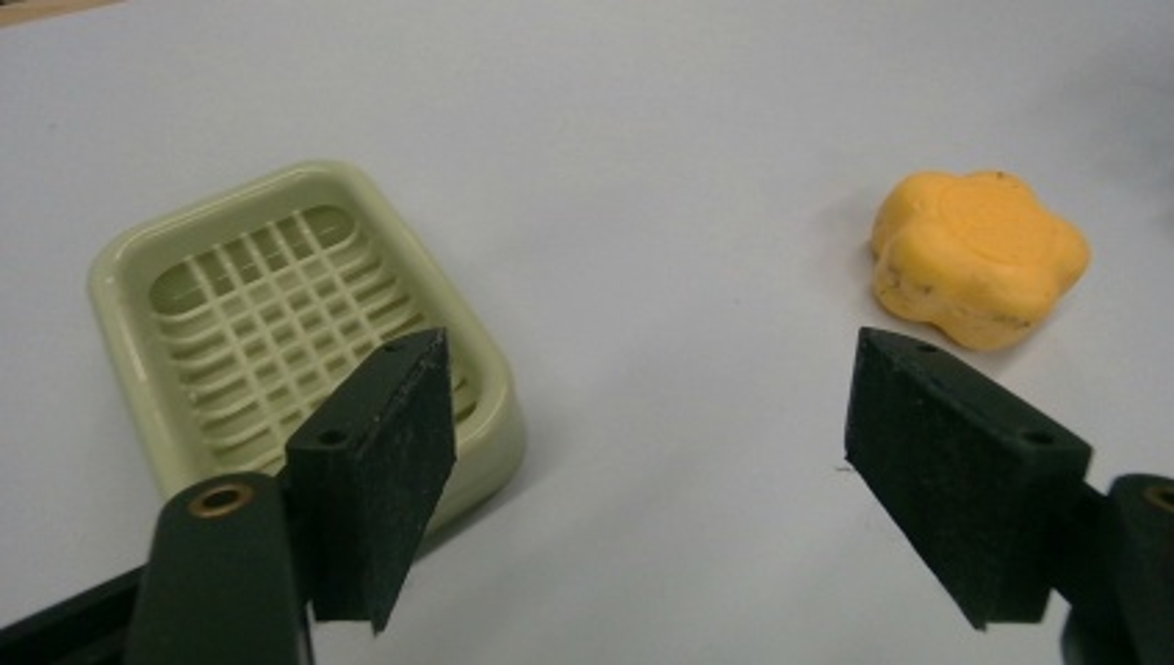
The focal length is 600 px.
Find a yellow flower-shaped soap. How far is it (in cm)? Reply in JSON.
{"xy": [981, 256], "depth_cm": 18.2}
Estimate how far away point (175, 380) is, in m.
0.161
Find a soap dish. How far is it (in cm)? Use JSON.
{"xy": [250, 292], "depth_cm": 18.7}
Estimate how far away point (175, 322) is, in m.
0.179
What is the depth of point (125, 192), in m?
0.229
